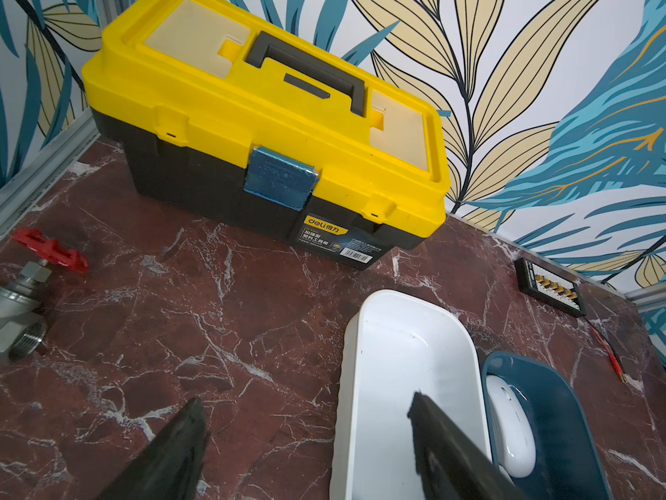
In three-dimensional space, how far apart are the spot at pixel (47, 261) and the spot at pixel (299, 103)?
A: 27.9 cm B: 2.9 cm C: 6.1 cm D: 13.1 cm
A: 27.9 cm
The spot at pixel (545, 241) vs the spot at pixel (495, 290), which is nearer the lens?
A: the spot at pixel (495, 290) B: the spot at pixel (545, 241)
A: the spot at pixel (495, 290)
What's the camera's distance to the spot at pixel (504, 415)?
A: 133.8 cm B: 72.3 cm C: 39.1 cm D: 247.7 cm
C: 39.1 cm
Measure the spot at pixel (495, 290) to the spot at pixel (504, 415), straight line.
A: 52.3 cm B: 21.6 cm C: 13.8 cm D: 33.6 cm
B: 21.6 cm
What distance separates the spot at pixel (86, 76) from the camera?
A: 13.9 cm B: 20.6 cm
B: 20.6 cm
